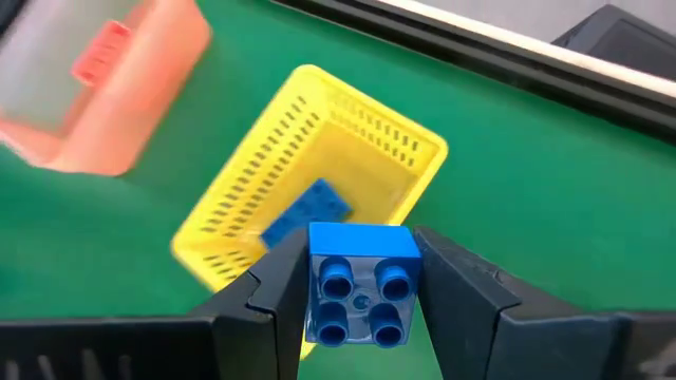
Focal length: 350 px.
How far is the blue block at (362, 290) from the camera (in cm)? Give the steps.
Actual span ~ 3.5 cm
Opposite edges: (360, 343), (366, 225)
Apparent span = sqrt((366 - 360)**2 + (343 - 225)**2) = 118 px
Distance = focal length * actual span / apparent span = 350 * 3.5 / 118 = 10.4 cm
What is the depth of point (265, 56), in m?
0.317
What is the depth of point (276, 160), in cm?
26.1
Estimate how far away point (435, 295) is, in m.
0.085
